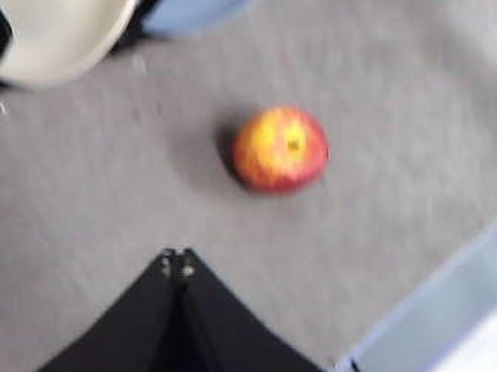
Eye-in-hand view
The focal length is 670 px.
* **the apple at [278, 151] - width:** 7.5 cm
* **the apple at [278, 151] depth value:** 51.5 cm
